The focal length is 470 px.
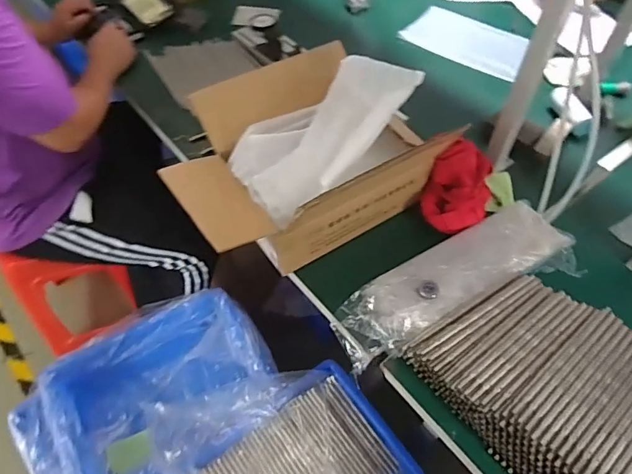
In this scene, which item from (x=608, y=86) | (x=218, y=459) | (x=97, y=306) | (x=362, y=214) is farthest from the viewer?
(x=97, y=306)

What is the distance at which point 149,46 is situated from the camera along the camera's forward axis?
109.0 centimetres

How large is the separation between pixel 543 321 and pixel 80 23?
113.1 centimetres

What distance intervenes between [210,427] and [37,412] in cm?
38.2

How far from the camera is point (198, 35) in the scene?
3.633ft

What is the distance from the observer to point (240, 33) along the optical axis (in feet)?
3.558

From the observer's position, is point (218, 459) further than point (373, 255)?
Yes

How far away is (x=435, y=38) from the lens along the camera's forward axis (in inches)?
44.17

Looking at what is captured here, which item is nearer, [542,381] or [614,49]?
[542,381]

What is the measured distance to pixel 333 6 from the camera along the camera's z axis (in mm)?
1260

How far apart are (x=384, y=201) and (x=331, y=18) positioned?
2.475 ft

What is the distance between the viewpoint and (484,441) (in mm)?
592

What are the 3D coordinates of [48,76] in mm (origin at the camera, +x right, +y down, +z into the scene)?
(-450, -271, 794)

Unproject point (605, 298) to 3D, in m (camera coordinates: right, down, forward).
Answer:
(0.482, 0.103, 0.785)

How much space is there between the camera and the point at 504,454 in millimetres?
567

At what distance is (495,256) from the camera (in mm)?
720

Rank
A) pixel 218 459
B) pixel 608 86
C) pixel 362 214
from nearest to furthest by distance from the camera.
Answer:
1. pixel 362 214
2. pixel 218 459
3. pixel 608 86

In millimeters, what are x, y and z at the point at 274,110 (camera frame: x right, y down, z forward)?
(-67, -206, 769)

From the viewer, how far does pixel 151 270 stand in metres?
1.114

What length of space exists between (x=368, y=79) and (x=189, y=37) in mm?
589

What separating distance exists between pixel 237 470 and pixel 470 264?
1.801ft

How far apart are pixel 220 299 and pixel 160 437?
12.58 inches
